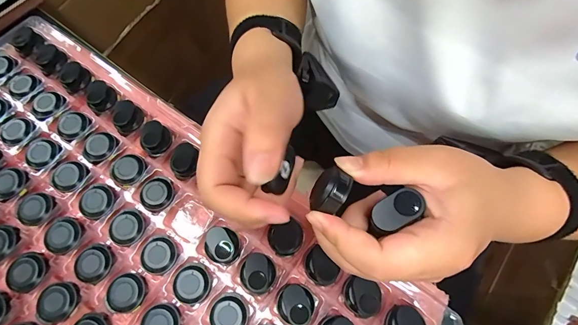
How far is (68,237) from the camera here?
0.256 m

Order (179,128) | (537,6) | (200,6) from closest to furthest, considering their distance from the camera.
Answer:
(537,6), (179,128), (200,6)

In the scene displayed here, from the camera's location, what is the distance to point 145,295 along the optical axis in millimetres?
245

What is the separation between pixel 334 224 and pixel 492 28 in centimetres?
16.3

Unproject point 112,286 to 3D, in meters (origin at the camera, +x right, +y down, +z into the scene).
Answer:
(-0.137, 0.097, 0.243)

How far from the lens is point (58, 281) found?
9.73 inches

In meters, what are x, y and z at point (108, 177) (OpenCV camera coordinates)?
(-0.162, 0.013, 0.281)

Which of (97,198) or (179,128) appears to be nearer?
(97,198)

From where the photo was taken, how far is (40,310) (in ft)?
0.770

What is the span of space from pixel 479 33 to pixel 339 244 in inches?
6.58

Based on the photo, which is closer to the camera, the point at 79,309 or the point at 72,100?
the point at 79,309

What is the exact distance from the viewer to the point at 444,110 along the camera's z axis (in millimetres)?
263

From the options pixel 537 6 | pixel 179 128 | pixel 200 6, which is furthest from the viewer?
pixel 200 6

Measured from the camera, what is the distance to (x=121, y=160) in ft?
0.921

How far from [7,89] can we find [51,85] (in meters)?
0.044

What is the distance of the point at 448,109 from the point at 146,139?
255mm

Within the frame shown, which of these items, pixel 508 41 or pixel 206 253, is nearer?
pixel 508 41

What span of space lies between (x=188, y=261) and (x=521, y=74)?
273 mm

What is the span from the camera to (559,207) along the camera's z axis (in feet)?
0.712

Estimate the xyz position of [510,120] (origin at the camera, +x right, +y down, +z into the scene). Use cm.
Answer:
(16.0, -3.1, 24.0)

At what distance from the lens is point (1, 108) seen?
0.298 m

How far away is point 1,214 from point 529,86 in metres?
0.416

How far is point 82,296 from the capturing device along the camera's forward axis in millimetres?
243
